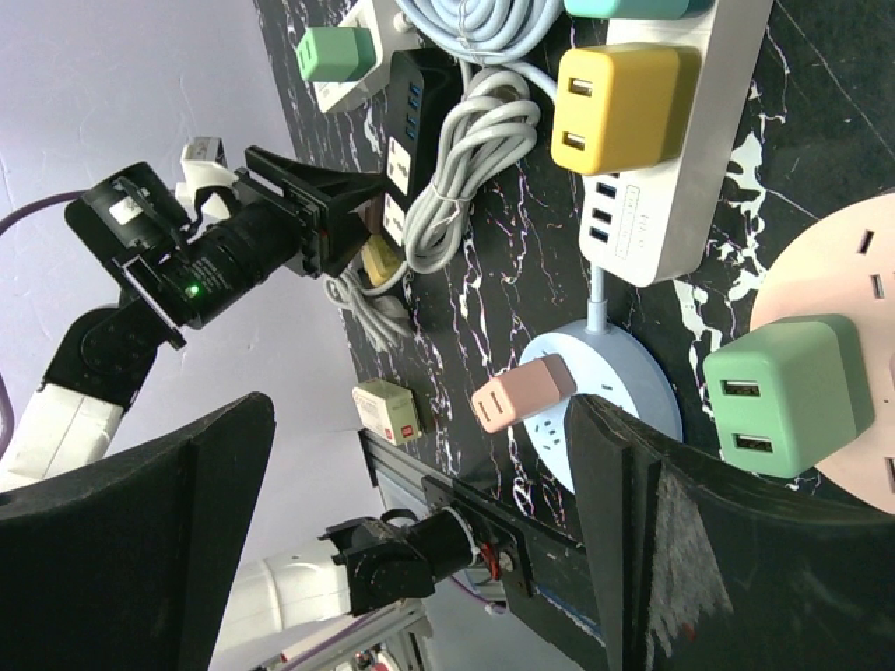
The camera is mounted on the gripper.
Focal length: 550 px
Along the gripper's forward direction, how far do the fingertips have left to the yellow adapter located at 625,94? In centimeters, please.
Answer:
9.4cm
How far from the tips of my gripper is the yellow plug located at 381,262? In centimeters, please.
Answer:
38.3cm
The green plug located at 333,52 — how far ahead of the fingertips along the approach axis? In centimeters, please.
Answer:
31.7cm
How far do I need to slide sideways to line up with the green plug located at 333,52? In centimeters, please.
Answer:
6.7cm to the left
How far must the arm move sideways so the gripper is aligned with the yellow adapter located at 625,94? In centimeters, please.
Answer:
6.8cm to the right
